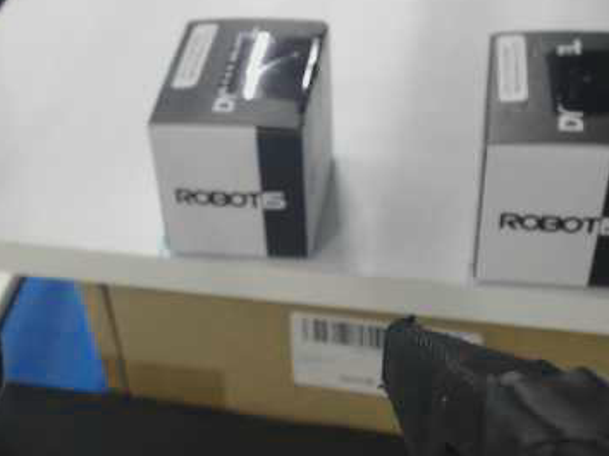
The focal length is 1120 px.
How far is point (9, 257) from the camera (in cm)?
40.2
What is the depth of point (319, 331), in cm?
42.2
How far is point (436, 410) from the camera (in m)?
0.140
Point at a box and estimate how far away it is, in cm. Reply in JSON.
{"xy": [243, 116], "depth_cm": 33.8}
